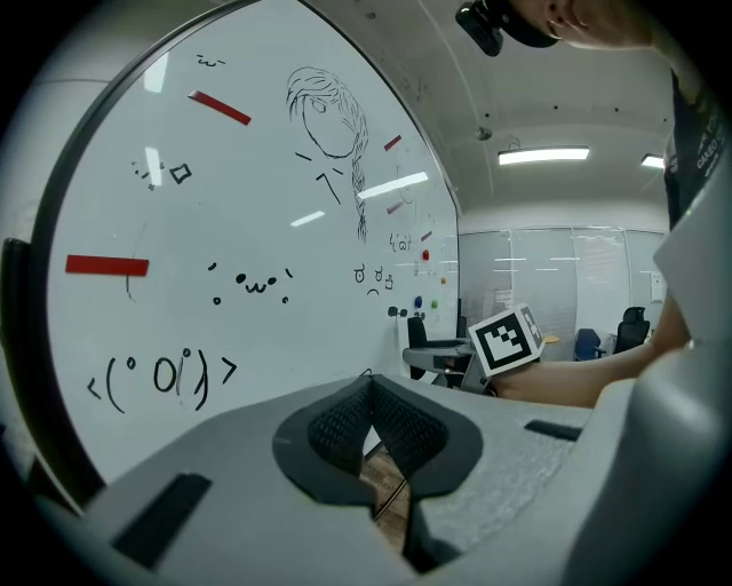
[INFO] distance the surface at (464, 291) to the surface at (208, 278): 320.1 cm
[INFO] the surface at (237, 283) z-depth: 11.6 cm
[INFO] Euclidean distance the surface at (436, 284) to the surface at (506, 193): 331.9 cm
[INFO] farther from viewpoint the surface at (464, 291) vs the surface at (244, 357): the surface at (464, 291)
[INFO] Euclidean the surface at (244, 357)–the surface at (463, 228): 347.5 cm
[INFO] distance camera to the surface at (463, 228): 280.3 cm
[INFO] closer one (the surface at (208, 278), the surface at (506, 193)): the surface at (208, 278)
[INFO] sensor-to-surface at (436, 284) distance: 54.1 cm
